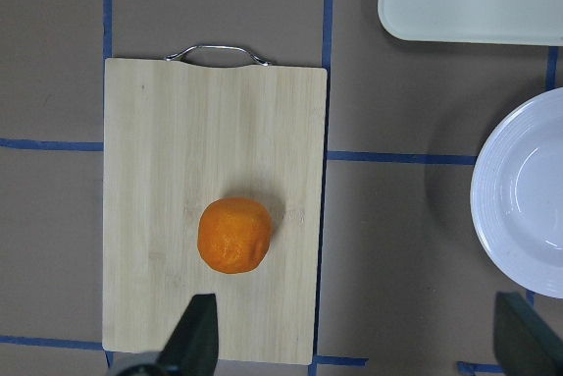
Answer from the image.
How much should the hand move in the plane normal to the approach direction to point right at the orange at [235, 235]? left 91 millimeters and down 60 millimeters
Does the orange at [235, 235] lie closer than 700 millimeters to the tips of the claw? yes
